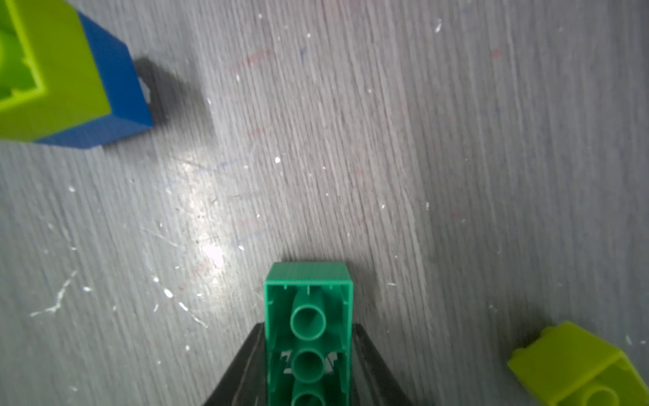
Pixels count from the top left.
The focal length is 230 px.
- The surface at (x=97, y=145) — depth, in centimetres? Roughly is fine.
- About 9 centimetres
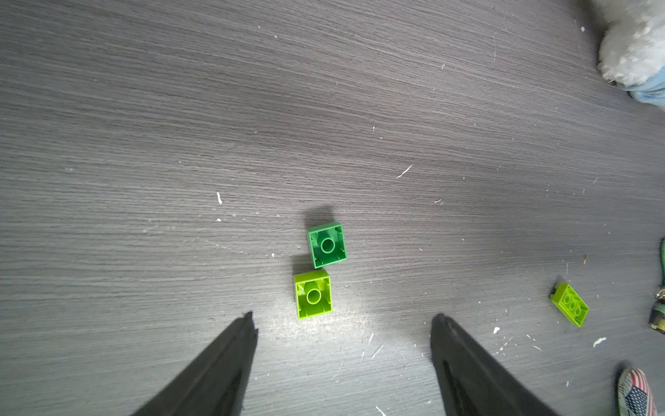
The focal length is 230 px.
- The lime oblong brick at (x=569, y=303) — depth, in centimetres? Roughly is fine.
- About 33 centimetres
